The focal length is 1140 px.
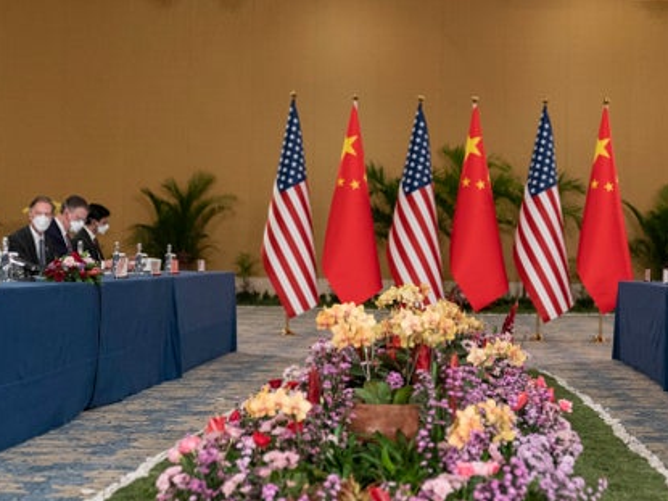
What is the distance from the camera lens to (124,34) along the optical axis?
16.0 meters

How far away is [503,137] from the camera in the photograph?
51.2 ft

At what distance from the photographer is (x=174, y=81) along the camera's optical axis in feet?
52.5

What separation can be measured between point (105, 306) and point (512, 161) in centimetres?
942

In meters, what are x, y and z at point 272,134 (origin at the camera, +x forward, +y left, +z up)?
(15.91, 0.83, 1.59)

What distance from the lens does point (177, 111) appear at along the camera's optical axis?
631 inches

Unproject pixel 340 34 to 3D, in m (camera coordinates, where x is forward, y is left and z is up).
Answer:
(15.86, -0.10, 2.96)

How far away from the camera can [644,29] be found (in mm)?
15371

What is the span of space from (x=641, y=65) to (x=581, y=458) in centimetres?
1124

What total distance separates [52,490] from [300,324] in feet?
29.9

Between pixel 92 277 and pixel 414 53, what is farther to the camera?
pixel 414 53

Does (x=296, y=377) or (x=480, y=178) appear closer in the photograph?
(x=296, y=377)

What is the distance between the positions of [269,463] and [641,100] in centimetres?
1286

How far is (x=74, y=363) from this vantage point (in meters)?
6.55

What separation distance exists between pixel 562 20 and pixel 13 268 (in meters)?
10.5

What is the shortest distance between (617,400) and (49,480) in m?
4.04

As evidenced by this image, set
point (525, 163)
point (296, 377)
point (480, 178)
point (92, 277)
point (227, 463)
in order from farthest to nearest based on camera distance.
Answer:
point (525, 163)
point (480, 178)
point (92, 277)
point (296, 377)
point (227, 463)

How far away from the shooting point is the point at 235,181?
52.2 feet

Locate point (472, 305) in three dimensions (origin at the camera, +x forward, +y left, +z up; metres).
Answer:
(11.02, -1.34, -0.53)

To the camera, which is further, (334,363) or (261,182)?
(261,182)

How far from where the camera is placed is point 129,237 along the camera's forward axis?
52.3ft

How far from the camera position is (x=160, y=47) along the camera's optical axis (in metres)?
16.0

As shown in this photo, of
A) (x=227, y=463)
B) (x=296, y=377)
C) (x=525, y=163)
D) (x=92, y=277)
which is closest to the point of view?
(x=227, y=463)
